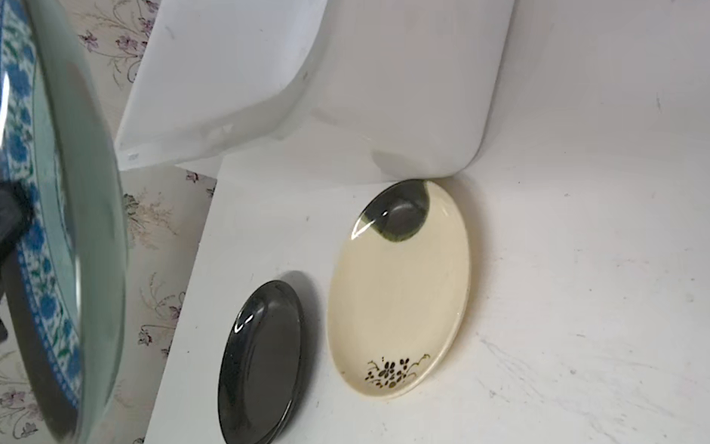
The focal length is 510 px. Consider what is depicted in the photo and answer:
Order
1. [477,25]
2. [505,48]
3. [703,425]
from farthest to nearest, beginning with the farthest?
1. [505,48]
2. [477,25]
3. [703,425]

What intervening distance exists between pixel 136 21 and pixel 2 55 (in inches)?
24.43

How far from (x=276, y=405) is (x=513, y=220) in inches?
10.63

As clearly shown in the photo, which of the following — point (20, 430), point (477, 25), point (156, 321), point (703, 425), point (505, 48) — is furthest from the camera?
point (156, 321)

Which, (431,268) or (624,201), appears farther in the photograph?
(431,268)

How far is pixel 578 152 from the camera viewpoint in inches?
11.33

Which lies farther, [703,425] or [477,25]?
[477,25]

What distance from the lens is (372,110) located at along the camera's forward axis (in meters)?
0.29

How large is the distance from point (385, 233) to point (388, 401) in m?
0.12

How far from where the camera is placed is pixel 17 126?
23.7 centimetres

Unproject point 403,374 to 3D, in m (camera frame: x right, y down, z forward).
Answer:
(0.035, 0.098, 0.340)

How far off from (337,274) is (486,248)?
0.15m

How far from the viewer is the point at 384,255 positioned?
40.1cm

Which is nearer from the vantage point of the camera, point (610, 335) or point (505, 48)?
point (610, 335)

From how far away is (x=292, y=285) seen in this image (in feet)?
1.67

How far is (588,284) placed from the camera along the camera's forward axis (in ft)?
0.84

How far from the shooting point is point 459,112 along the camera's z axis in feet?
1.08

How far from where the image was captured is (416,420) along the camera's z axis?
0.33 metres

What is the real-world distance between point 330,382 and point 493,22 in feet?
0.92

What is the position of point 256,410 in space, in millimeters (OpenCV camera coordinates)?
(-87, 165, 479)

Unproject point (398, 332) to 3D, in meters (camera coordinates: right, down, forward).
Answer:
(0.034, 0.076, 0.364)

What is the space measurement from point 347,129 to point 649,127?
16.3cm

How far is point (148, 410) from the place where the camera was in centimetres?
76.1
